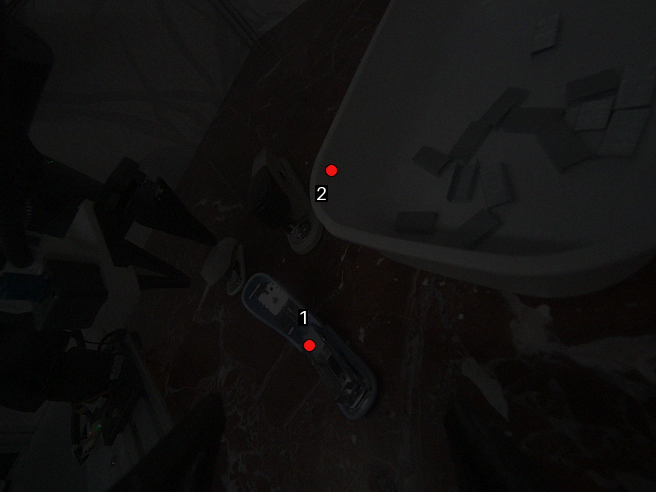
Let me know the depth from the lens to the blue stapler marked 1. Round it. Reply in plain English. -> About 7in from the camera.
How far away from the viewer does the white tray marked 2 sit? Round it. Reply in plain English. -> Estimated at 7in.
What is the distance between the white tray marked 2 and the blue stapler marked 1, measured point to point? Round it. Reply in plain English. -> About 4in, straight-line.
